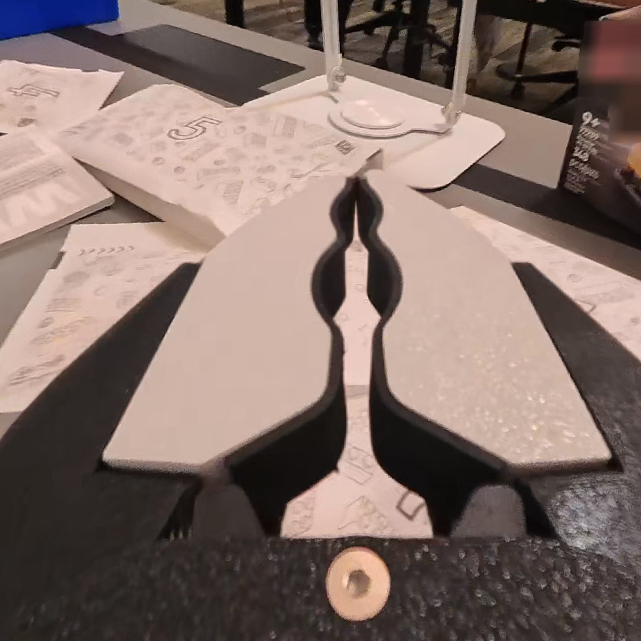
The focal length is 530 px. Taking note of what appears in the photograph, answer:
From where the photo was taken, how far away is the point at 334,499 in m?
0.207

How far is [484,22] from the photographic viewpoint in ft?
6.992

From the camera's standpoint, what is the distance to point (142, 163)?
36.8 cm

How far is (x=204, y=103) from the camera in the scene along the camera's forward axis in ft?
1.468

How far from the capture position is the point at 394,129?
462mm

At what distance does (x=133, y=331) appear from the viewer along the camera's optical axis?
86 mm

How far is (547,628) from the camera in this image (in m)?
0.052

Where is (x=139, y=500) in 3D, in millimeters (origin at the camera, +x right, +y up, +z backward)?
(-20, -19, -67)

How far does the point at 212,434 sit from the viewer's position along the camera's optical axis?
7.2 cm

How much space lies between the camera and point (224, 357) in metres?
0.081
